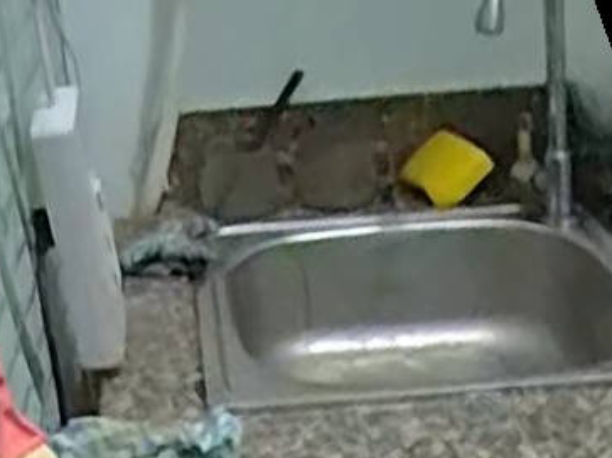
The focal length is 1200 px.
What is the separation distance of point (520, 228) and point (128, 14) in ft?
1.59

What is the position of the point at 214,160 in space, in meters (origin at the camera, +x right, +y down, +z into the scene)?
(-0.100, -0.075, 1.311)

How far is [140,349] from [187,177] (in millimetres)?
357

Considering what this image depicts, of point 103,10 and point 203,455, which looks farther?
point 103,10

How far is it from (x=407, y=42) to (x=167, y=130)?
0.910 feet

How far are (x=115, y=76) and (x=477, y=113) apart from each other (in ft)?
1.36

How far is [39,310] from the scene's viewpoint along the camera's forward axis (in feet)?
2.87

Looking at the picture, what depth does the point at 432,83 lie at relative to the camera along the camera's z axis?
4.462 ft

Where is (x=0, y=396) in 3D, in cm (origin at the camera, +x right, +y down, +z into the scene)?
(-16.2, 8.9, 62.2)

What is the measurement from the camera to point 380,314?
4.104 feet

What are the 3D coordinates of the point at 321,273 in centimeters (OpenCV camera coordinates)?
(1.5, 4.6, 123.2)

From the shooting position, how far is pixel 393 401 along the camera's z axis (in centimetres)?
90.4

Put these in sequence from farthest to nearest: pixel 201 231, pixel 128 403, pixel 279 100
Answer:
pixel 279 100
pixel 201 231
pixel 128 403

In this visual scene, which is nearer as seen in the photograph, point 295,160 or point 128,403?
point 128,403

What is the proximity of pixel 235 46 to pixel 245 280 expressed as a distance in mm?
257

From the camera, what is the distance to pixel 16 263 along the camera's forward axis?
2.587 ft

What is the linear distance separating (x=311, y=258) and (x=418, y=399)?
0.34m

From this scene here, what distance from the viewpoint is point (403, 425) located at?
2.891ft

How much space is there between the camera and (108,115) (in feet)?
4.58

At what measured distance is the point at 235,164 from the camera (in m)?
1.32

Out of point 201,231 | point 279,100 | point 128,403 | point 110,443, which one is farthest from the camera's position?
point 279,100

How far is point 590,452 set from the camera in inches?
33.22
